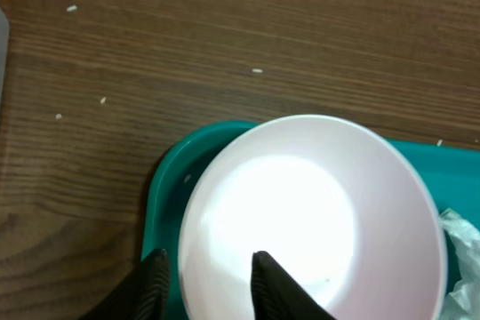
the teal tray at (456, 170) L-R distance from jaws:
16.5 centimeters to the right.
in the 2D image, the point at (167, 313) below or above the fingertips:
Below.
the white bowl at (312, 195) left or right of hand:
Right.
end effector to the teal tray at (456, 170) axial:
9.9 centimeters.
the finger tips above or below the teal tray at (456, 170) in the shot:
Below.
